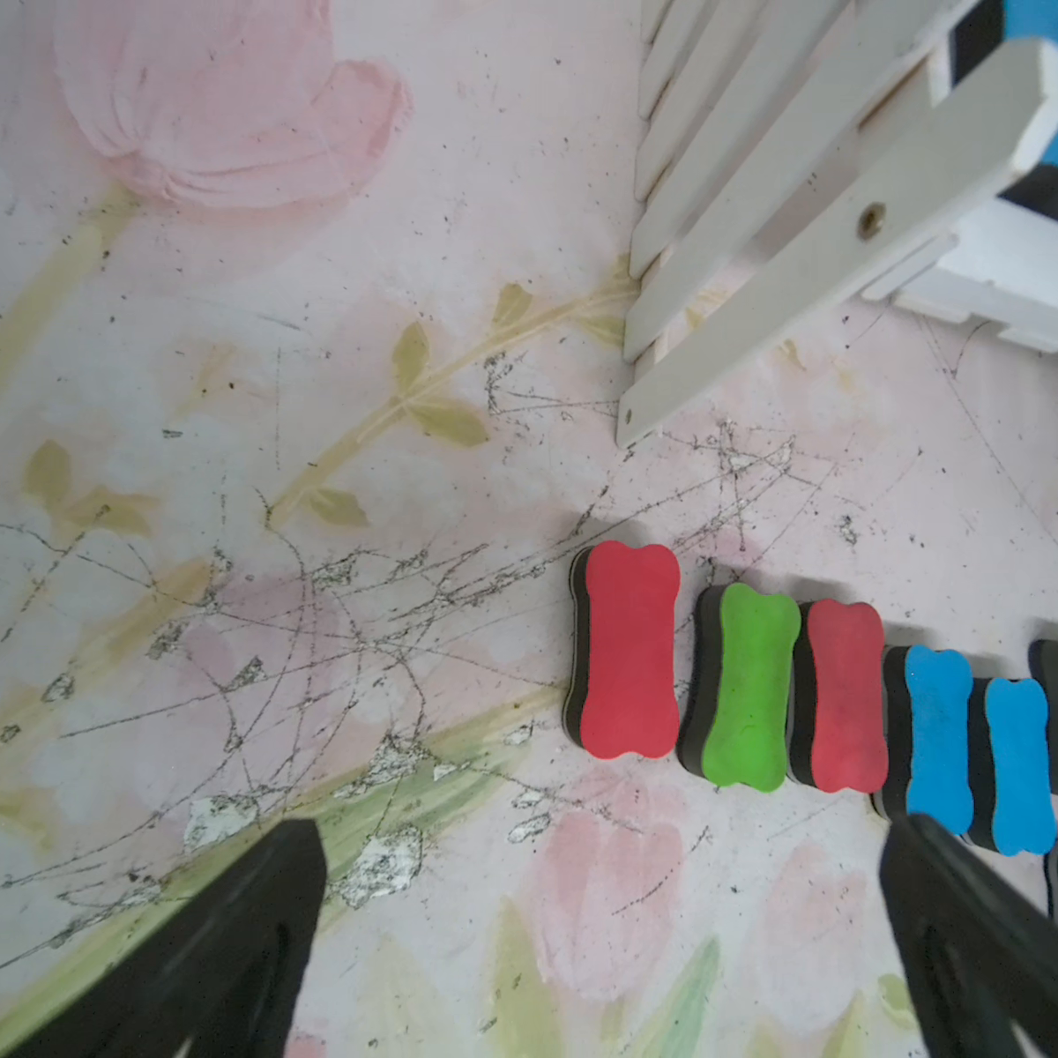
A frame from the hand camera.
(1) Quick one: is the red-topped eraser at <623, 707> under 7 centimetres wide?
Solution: yes
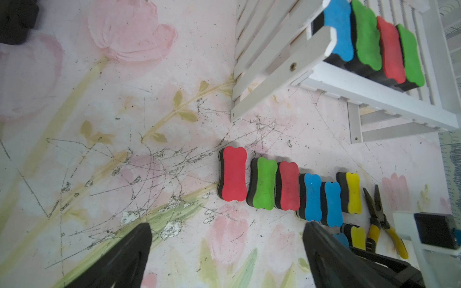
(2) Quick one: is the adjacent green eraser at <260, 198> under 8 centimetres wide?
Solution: yes
